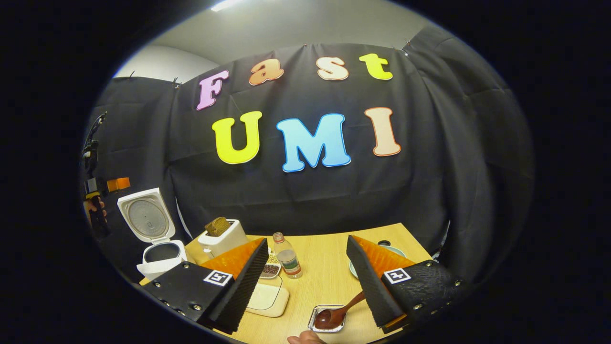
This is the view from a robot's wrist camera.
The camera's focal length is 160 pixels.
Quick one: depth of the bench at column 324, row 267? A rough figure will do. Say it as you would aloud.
four hundred sixty-six millimetres
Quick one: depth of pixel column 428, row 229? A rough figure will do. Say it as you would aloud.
six hundred ninety-two millimetres
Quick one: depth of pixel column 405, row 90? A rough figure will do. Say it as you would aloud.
six hundred seventy-nine millimetres
